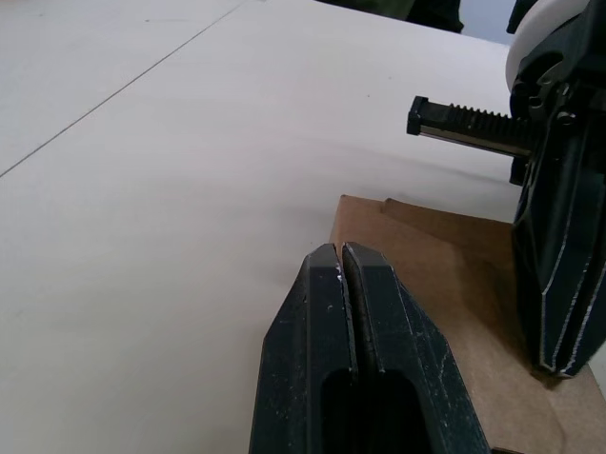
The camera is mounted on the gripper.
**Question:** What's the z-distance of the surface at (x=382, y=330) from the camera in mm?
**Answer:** 62 millimeters

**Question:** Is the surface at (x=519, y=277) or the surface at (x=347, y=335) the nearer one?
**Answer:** the surface at (x=347, y=335)

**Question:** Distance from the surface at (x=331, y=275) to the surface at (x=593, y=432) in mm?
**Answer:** 65 millimeters

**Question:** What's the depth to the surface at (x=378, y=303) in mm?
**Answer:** 67 millimeters

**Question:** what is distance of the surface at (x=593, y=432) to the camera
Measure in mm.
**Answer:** 78 millimeters

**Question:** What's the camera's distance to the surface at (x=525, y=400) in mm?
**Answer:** 83 millimeters

